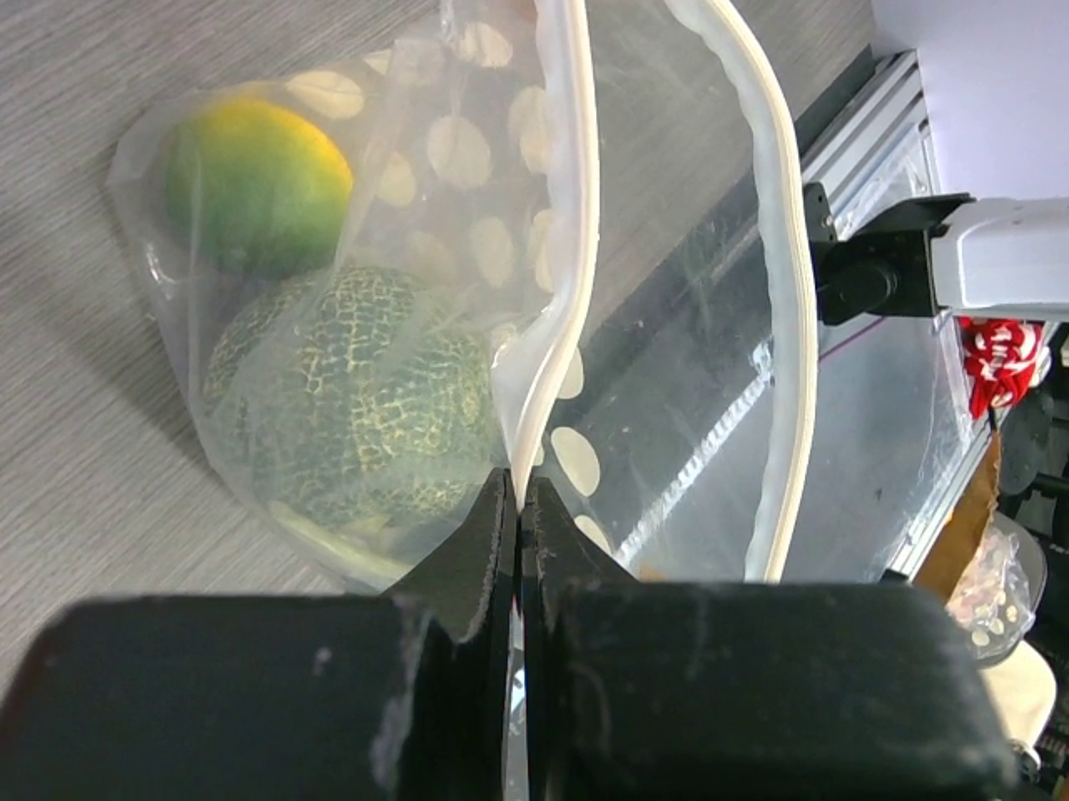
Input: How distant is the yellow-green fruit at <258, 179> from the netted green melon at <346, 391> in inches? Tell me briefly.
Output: Estimated: 3.9 in.
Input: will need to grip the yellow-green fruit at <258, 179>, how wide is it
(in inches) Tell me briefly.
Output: Just about 2.9 in.
